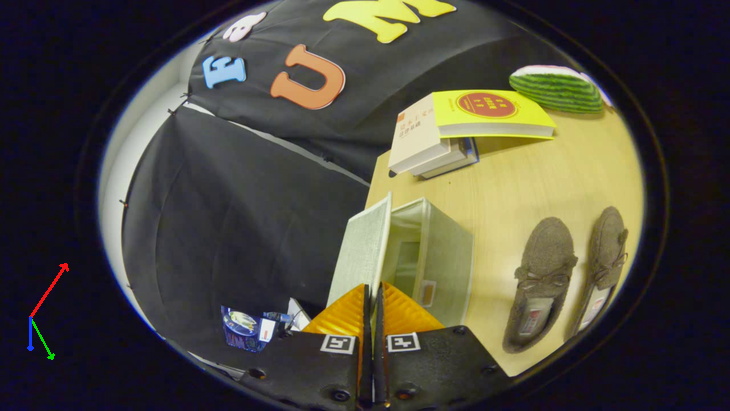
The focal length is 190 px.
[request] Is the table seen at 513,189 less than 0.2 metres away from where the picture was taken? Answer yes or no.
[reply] no
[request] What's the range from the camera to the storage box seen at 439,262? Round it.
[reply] 0.23 metres
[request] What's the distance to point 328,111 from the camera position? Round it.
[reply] 0.68 metres
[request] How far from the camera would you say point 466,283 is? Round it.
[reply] 0.27 metres
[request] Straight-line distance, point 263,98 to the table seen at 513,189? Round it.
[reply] 1.02 metres
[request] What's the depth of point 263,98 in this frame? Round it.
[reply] 0.61 metres
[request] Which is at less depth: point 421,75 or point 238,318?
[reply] point 421,75
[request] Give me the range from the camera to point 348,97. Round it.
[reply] 0.60 metres
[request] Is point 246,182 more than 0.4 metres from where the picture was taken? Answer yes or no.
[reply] yes
